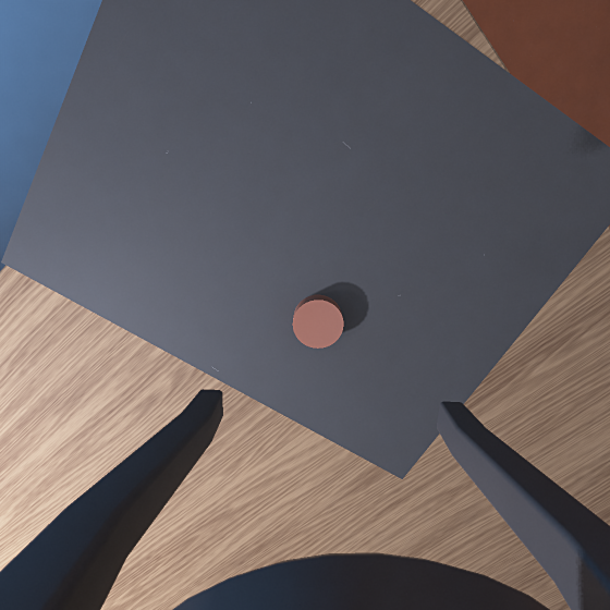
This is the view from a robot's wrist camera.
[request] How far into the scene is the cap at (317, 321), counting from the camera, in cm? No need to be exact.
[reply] 26 cm
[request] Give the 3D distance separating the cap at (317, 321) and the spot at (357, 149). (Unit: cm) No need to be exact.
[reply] 12 cm
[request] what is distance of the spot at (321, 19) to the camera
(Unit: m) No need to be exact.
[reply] 0.22 m
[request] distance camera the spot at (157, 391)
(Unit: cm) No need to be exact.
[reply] 29 cm
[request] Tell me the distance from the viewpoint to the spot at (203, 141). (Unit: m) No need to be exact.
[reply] 0.24 m
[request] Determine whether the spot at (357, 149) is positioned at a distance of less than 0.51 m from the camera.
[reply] yes
